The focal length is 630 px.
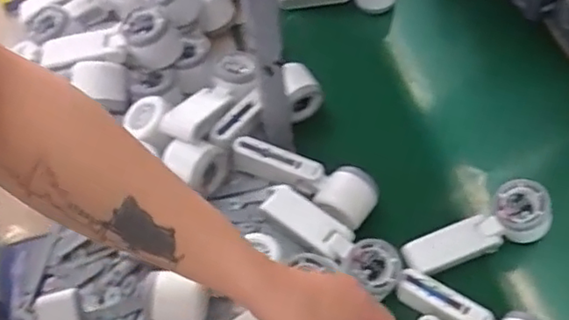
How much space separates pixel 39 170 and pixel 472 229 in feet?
1.438

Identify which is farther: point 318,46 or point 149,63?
point 318,46

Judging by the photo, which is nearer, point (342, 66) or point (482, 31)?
point (482, 31)

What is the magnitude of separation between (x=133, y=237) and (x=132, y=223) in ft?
0.040

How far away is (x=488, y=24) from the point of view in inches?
37.01

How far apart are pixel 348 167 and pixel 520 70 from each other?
0.372 meters

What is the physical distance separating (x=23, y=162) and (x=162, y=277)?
0.722ft

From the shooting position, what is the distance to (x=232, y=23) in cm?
88.9

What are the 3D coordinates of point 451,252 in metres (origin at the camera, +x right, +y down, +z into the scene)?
(0.183, 0.102, 0.671)

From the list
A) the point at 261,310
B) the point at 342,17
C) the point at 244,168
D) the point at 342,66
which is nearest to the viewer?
the point at 261,310

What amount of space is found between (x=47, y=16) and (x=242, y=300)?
53.4 cm

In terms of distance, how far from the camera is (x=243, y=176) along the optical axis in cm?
73.2

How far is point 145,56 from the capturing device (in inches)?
29.97

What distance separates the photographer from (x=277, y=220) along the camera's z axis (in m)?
0.676

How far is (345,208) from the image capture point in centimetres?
67.6

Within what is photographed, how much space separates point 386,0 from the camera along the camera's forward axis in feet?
2.886

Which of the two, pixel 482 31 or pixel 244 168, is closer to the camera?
pixel 244 168

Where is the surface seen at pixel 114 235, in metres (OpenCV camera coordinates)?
(-0.118, 0.053, 0.447)

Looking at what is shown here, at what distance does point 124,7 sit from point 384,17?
0.352 meters

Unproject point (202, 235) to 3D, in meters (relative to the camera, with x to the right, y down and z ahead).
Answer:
(-0.058, 0.055, 0.455)

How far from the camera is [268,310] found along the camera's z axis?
45.3 centimetres

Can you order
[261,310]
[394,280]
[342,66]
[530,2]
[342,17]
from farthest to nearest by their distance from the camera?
1. [342,66]
2. [342,17]
3. [530,2]
4. [394,280]
5. [261,310]

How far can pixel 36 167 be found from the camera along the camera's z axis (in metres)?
0.427
